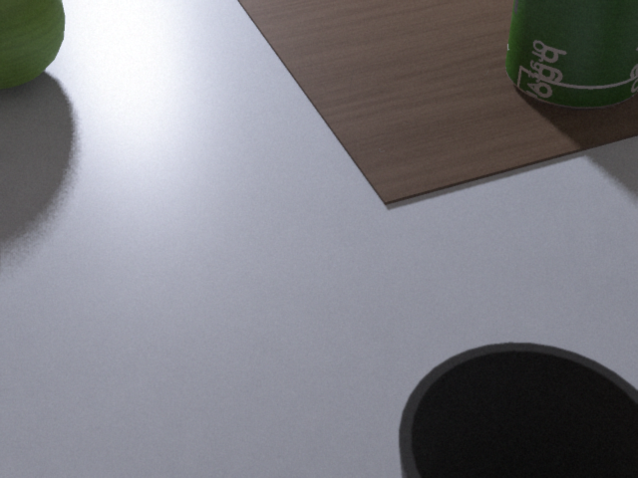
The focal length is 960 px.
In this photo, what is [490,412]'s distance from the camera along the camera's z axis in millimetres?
268

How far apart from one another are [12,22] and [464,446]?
0.34 meters

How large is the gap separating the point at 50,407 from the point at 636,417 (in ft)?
0.73

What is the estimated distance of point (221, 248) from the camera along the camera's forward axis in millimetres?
434

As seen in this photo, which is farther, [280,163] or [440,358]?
[280,163]

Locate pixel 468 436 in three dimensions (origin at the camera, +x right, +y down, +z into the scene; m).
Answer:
(0.042, 0.056, 0.271)

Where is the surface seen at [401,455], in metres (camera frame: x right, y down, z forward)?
(0.020, 0.052, 0.230)

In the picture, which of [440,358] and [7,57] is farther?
[7,57]

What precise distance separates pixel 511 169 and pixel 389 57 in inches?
4.62

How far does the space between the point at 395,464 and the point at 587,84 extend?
0.797 ft

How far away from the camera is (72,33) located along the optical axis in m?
0.58

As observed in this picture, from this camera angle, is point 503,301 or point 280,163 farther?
point 280,163

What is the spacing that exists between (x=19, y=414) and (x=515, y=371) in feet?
0.66

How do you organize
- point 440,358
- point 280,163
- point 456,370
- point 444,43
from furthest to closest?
point 444,43 > point 280,163 > point 440,358 > point 456,370

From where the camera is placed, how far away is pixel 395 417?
36.2cm

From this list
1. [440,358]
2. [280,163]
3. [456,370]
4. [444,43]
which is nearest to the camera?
[456,370]

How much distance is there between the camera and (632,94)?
50.8cm

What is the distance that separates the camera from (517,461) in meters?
0.28

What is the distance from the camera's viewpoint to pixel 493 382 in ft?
0.86

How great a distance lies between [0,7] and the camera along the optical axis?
1.593 feet

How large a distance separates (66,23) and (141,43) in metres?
0.06

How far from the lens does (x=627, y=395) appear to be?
0.799 ft

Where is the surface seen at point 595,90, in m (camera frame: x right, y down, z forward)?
(0.142, -0.076, 0.494)
